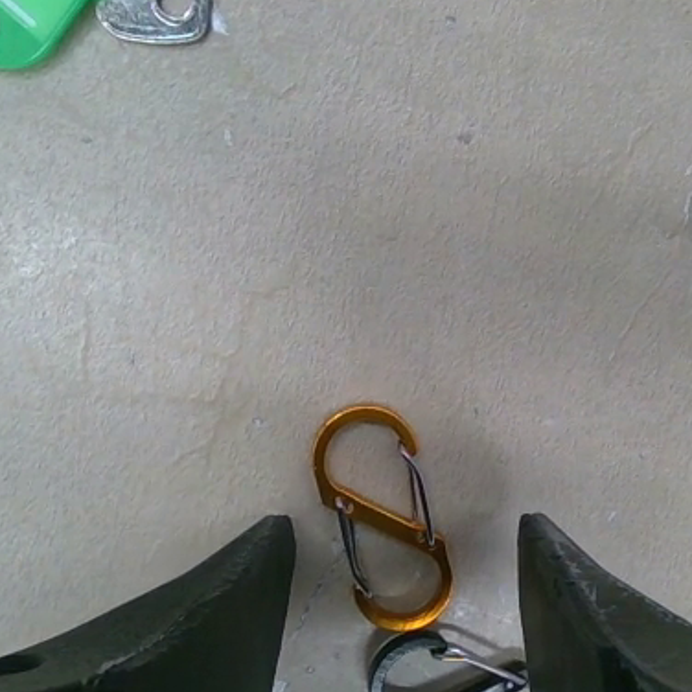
Input: If I tell a helper to swap the green-tagged key at pixel (6,15) with the orange S-shaped clip, in which direction would they carry the orange S-shaped clip across the image, left or right?
Output: Left
Input: If a line-scan sensor read this frame column by column starting from the left edge, which would it capture first, the orange S-shaped clip or the green-tagged key at pixel (6,15)?
Output: The green-tagged key
Input: Sorting by position in the frame with the highest in the image listed first, which of the green-tagged key at pixel (6,15) or the orange S-shaped clip comes first?
Output: The green-tagged key
Input: If you pan a magnifier downward starting at the photo's top edge, which of the green-tagged key at pixel (6,15) or the orange S-shaped clip does it pass over first?
Output: The green-tagged key
